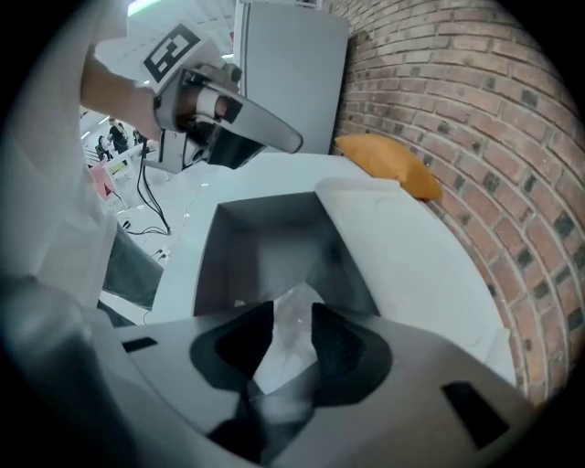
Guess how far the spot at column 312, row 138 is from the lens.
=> approximately 710 millimeters
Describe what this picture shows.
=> A wide-angle view from a gripper over an open grey box on a white table, with a brick wall and an orange cushion to the right and a person holding another gripper device to the left.
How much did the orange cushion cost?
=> Can't tell from the photo.
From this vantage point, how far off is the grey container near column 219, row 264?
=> approximately 139 millimeters
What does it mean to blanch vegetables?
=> Boil them briefly, then cool them in ice water.
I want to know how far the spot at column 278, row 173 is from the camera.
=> approximately 368 millimeters
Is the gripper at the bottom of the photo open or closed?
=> It looks partly closed, with its jaws around something pale or see-through.
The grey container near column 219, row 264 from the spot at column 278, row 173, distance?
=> approximately 312 millimeters
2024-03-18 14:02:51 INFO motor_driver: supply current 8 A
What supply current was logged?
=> 8 A
